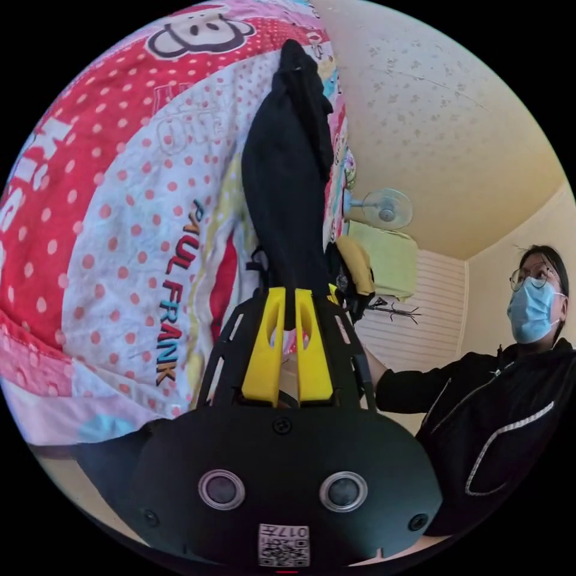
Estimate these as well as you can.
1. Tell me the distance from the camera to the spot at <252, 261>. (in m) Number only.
0.26
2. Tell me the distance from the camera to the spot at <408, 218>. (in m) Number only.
1.22
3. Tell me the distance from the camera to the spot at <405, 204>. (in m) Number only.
1.16
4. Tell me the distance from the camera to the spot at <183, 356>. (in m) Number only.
0.15
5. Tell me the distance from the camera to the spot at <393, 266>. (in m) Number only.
2.25
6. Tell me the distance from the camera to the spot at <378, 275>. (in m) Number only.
2.26
